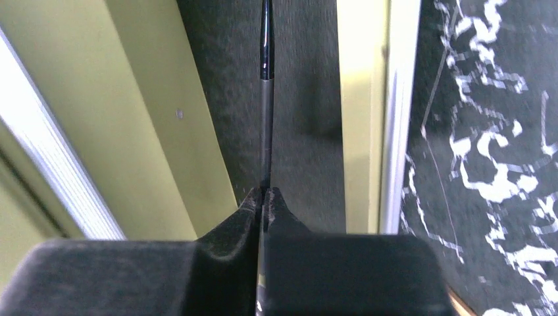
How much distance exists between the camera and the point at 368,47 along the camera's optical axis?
79 millimetres

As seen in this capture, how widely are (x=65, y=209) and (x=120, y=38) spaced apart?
0.08 meters

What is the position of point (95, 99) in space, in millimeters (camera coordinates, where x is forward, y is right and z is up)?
(116, -75, 25)

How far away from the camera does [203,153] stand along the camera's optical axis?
0.21 metres

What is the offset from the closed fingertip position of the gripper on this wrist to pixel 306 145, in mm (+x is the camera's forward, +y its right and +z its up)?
(41, 26, 28)

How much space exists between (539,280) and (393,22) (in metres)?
0.18

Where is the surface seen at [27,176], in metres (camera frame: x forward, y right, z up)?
(0.098, -0.088, -0.005)

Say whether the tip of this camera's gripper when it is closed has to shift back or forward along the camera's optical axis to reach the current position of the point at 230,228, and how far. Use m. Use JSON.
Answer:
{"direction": "back", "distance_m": 0.059}

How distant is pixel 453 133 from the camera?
14.7 centimetres

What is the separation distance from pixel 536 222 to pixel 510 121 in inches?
2.35

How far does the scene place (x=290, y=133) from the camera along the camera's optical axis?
19.1cm

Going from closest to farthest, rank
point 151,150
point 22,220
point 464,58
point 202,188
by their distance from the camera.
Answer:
point 22,220
point 464,58
point 151,150
point 202,188

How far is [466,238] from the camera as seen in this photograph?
0.17 m

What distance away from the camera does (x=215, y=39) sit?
0.18 metres

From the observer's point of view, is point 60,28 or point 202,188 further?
point 202,188

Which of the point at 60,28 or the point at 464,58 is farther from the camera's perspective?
the point at 464,58

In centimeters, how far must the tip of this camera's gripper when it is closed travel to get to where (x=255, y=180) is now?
8.3

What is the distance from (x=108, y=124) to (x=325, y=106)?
11.3 centimetres

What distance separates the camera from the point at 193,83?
0.19m

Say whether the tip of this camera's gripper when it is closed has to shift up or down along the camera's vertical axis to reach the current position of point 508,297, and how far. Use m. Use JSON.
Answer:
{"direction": "down", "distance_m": 0.070}

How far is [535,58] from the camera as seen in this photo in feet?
0.38

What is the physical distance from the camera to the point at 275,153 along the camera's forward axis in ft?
0.67

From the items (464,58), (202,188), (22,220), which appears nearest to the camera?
(22,220)

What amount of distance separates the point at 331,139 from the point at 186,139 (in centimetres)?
9.3

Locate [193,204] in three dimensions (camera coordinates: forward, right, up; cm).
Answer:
(19.3, -5.8, -2.9)

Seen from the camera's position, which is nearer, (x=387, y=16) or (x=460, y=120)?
(x=387, y=16)

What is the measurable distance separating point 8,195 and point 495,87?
0.640 feet
